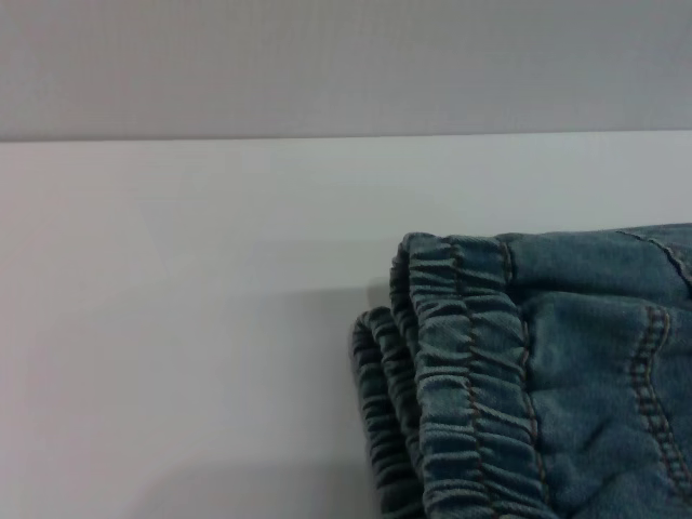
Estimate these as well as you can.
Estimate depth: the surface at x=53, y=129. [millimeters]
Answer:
around 331mm
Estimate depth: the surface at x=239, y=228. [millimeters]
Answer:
around 310mm
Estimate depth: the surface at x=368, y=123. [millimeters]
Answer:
around 363mm
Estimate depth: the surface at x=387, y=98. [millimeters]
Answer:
around 354mm
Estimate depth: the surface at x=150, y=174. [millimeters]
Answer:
around 327mm
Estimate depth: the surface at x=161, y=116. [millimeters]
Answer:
around 336mm
